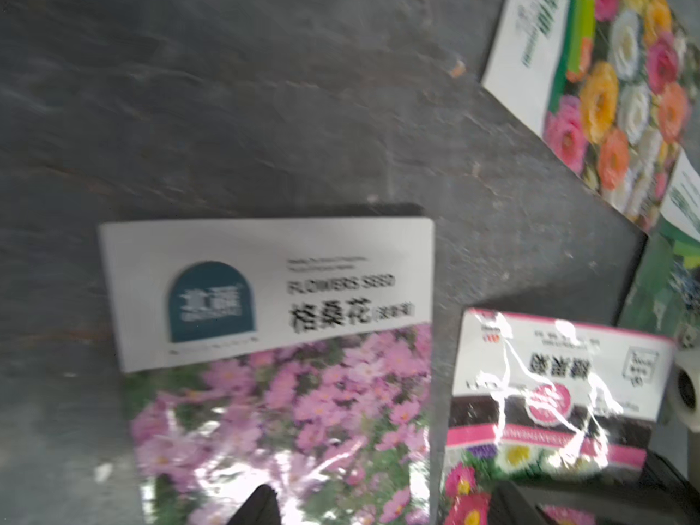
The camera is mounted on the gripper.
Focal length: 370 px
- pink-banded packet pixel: (533, 426)
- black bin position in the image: no black bin visible
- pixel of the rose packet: (607, 85)
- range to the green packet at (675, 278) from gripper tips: 304 millimeters
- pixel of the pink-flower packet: (273, 380)
